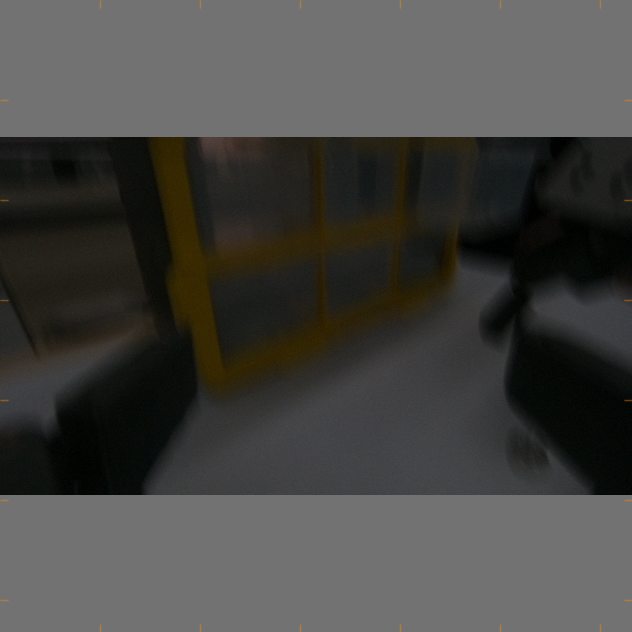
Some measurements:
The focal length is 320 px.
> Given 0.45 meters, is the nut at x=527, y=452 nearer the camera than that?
Yep.
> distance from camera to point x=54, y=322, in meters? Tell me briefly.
1.139 meters from the camera.
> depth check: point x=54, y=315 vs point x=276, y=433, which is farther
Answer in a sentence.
Point x=54, y=315 is further.
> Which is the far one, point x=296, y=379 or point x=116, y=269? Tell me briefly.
Probably point x=116, y=269.
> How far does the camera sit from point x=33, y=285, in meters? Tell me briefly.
Maybe 1.072 meters.
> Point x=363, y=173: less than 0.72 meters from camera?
Yep.
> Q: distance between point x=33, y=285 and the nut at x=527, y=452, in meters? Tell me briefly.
roughly 1.396 meters
